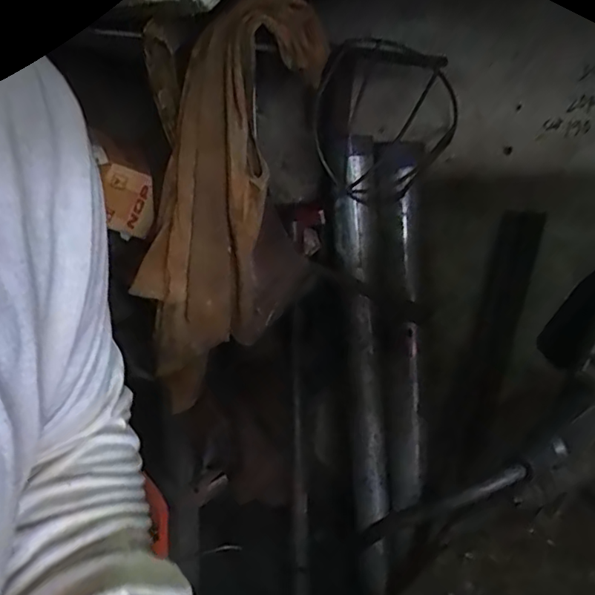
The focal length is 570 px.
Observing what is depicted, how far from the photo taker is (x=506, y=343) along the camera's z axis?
1111 millimetres

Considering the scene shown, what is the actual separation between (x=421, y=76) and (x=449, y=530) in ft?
2.282

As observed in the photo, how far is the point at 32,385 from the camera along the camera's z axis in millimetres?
234

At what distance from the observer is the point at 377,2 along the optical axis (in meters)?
1.131

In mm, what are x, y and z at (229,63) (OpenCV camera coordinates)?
(-77, -266, 643)

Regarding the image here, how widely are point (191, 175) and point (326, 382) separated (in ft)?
1.831

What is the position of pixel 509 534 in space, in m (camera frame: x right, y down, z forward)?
(0.165, 0.184, 0.439)

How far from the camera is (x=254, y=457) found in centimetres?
109.2

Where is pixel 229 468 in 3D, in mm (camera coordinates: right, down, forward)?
(-125, 314, 1037)

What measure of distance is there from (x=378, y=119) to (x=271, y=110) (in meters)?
0.284

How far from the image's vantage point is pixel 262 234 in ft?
2.512

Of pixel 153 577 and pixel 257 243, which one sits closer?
pixel 153 577

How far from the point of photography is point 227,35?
0.638 meters

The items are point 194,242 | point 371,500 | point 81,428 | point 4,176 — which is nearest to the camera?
point 4,176

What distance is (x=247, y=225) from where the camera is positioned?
73.2 centimetres

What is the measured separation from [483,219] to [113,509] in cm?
86.4

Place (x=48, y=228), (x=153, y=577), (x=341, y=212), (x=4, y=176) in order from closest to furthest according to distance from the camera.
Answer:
1. (x=4, y=176)
2. (x=48, y=228)
3. (x=153, y=577)
4. (x=341, y=212)

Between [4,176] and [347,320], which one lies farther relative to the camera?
[347,320]

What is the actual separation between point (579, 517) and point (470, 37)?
685 millimetres

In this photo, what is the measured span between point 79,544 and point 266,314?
544 millimetres

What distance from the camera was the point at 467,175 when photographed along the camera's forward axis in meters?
0.988

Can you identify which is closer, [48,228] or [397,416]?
[48,228]

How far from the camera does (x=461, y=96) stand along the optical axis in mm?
869
